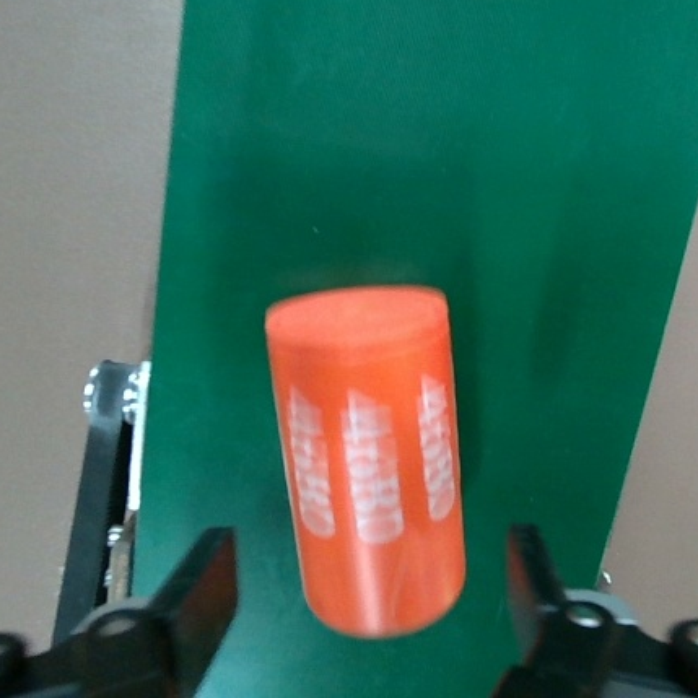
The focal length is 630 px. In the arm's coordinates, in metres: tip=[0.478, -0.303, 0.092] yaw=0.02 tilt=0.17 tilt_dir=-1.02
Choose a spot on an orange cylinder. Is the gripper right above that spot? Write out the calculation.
Orange cylinder: at (363, 381)
Where the gripper would land: (373, 553)
Gap right in the image ≈ -0.001 m
Gap up in the image ≈ 0.054 m
Image right, in the arm's axes = (cos(yaw), sin(yaw)) = (cos(0.02), sin(0.02)) = (1.000, 0.020)
Image up, in the arm's axes = (-sin(yaw), cos(yaw)) = (-0.020, 1.000)
Move = gap right × image right + gap up × image up = -0.001 × (1.000, 0.020) + 0.054 × (-0.020, 1.000) = (-0.002, 0.054) m
New position = tip + move = (0.478, -0.303) + (-0.002, 0.054) = (0.476, -0.249) m
Length of the move = √((-0.002)² + 0.054²) = 0.054 m
Lined up (within 0.02 m)? 0.054 ≥ 0.02, so no
